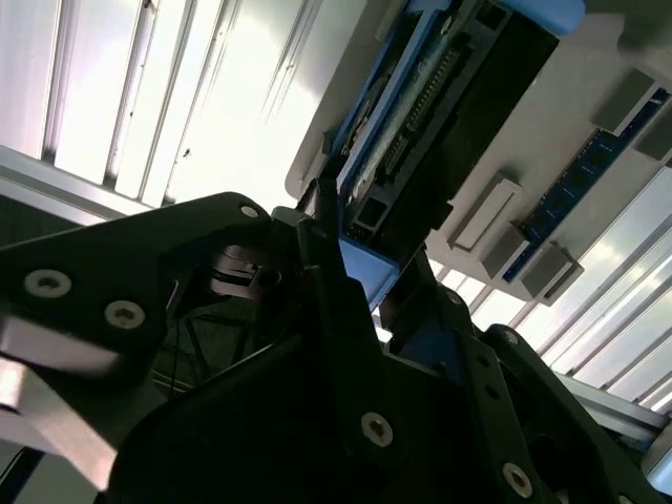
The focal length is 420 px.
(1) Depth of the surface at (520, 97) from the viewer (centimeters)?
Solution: Somewhere near 9.6 centimeters.
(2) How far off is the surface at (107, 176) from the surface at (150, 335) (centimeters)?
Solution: About 25.5 centimeters, straight-line.
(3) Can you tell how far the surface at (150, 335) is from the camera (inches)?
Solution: The depth is 2.5 inches.
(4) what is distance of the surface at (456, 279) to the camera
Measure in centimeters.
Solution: Looks like 31.5 centimeters.
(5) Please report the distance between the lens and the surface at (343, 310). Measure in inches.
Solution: Somewhere near 3.4 inches.
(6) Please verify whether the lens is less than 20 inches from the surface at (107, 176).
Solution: yep
